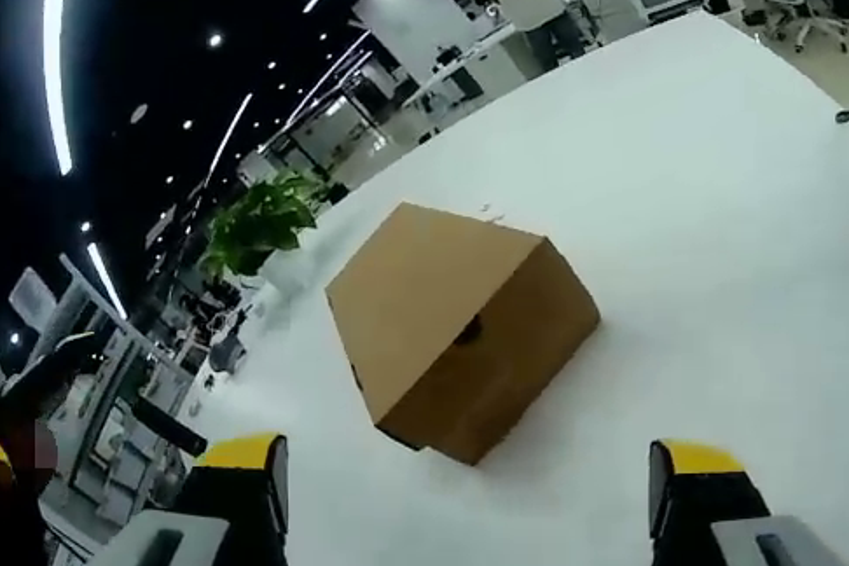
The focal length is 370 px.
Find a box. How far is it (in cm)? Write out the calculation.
Location: (462, 313)
Opposite edges: (370, 417), (523, 232)
Size in pixels = sqrt((523 - 370)^2 + (417 - 232)^2) = 240 px
Actual size ≈ 15.4 cm
Distance from the camera = focal length * actual size / size in pixels = 370 * 15.4 / 240 = 23.7 cm
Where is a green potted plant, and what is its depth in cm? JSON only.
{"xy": [264, 219], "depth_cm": 83.0}
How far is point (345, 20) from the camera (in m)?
4.90
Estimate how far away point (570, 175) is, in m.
0.43
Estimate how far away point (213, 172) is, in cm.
536.7
